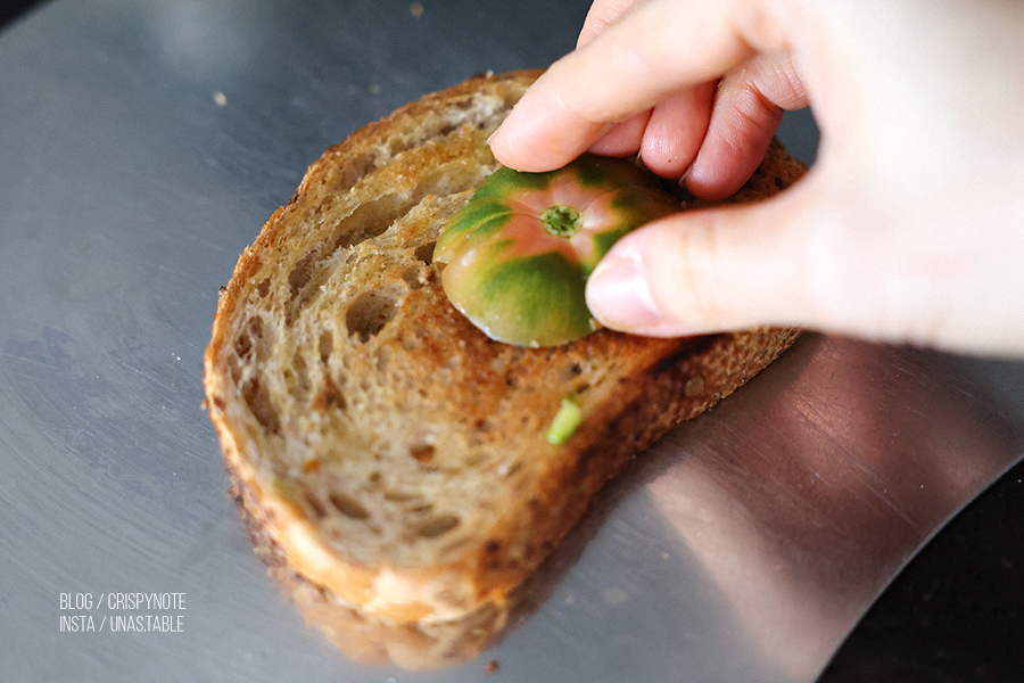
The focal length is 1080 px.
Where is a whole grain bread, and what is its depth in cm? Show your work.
Position in the image: (423, 395)
Endpoints: (401, 659), (460, 85)
Span in the image = √((460 − 401)² + (659 − 85)²) = 577 px
Physical span ≈ 11.4 cm
Distance from the camera = focal length × physical span ÷ span in the image = 1080 × 11.4 ÷ 577 = 21.3 cm
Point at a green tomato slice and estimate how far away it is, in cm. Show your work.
Position in the image: (543, 246)
Endpoints: (456, 307), (643, 171)
Span in the image = √((643 − 456)² + (307 − 171)²) = 231 px
Physical span ≈ 4.5 cm
Distance from the camera = focal length × physical span ÷ span in the image = 1080 × 4.5 ÷ 231 = 21.0 cm
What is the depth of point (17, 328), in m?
0.254
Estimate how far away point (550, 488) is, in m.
0.203
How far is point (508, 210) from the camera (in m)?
0.213
